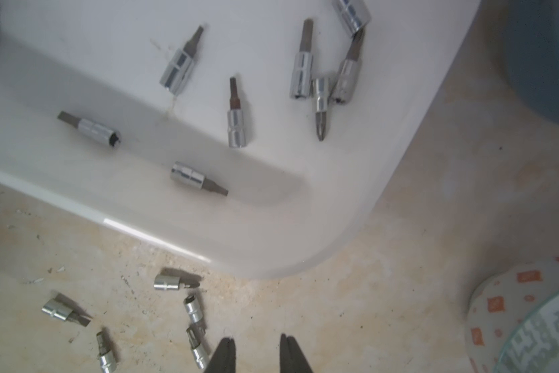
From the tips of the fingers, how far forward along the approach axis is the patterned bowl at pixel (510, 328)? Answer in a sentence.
Along the tool axis, the patterned bowl at pixel (510, 328) sits beyond the tool tip by 2.3 cm.
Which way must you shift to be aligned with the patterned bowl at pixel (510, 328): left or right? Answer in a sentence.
The side of the gripper that the patterned bowl at pixel (510, 328) is on is the right.
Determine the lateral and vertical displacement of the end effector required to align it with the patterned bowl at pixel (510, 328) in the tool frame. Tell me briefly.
It's 14.0 cm right and 2.3 cm down.
